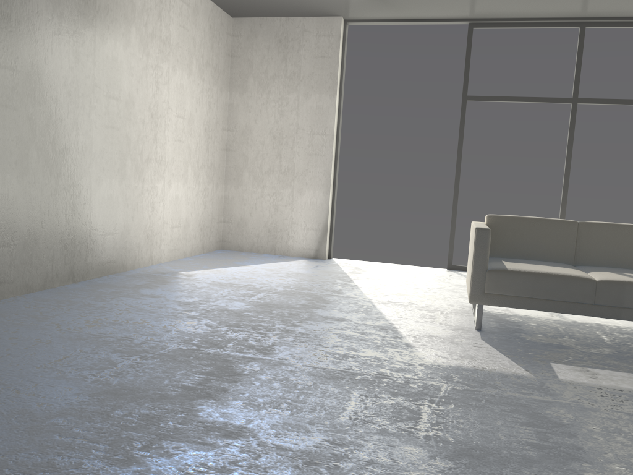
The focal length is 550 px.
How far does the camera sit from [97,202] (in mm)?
3922

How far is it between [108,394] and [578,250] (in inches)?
116

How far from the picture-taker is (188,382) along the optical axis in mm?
2064

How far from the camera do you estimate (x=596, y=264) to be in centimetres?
352

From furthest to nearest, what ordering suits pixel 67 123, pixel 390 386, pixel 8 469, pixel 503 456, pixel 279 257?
pixel 279 257 → pixel 67 123 → pixel 390 386 → pixel 503 456 → pixel 8 469

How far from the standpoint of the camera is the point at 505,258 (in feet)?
11.6

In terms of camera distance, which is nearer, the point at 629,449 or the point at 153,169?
the point at 629,449

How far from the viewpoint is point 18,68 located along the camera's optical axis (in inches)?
123

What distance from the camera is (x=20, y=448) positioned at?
1.50 meters

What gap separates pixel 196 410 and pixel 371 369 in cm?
83

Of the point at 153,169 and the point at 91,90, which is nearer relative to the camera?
the point at 91,90

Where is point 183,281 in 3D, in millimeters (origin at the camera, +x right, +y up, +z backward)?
(-982, -327, -4061)

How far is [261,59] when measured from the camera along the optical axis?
5814mm

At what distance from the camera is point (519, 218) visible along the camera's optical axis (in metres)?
3.62

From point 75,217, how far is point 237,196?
2434 mm

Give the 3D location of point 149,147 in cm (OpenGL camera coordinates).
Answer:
(-137, 74, -451)

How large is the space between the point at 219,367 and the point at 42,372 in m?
0.66

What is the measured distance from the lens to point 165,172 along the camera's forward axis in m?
4.80

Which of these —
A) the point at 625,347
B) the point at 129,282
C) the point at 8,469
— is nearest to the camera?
the point at 8,469

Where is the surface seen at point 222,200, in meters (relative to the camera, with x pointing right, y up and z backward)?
(-1.03, 0.41, -6.01)

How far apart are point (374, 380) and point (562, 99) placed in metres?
4.18

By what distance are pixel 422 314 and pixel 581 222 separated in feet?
3.90

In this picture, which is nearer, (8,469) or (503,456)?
(8,469)
